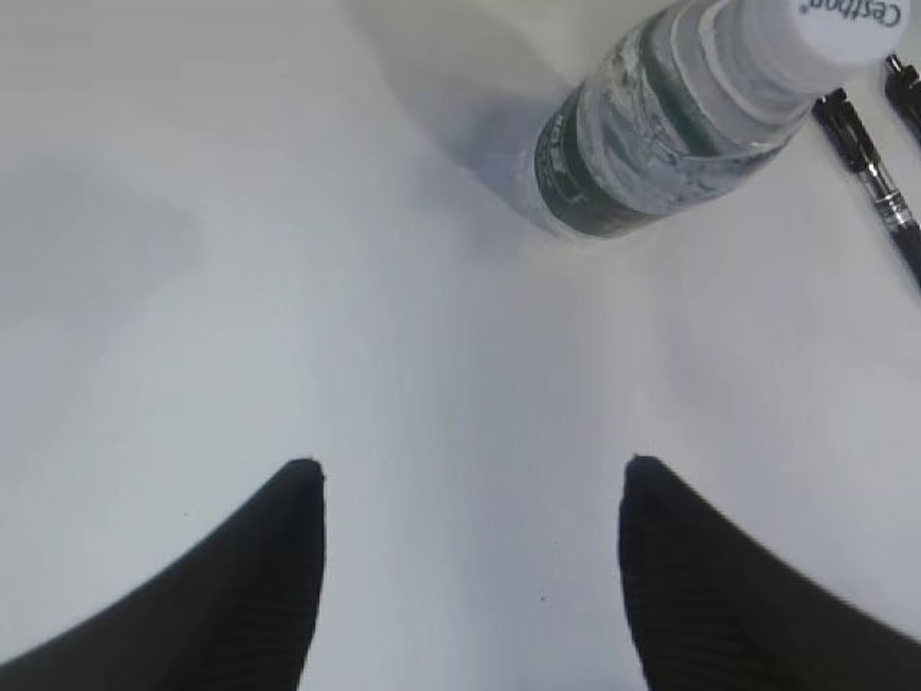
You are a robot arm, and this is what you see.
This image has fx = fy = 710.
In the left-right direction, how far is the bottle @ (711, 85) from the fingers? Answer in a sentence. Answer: The lateral move that lines the hand up with the bottle @ (711, 85) is 6.0 cm right.
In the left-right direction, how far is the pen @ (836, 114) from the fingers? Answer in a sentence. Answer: The lateral move that lines the hand up with the pen @ (836, 114) is 17.3 cm right.
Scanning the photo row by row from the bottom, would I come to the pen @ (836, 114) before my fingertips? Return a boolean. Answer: False.
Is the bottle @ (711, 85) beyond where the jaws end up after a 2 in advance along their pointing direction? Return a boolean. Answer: true
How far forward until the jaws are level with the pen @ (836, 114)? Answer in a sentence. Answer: The pen @ (836, 114) lies ahead of the gripper tips, along the gripper axis, by 24.9 cm.
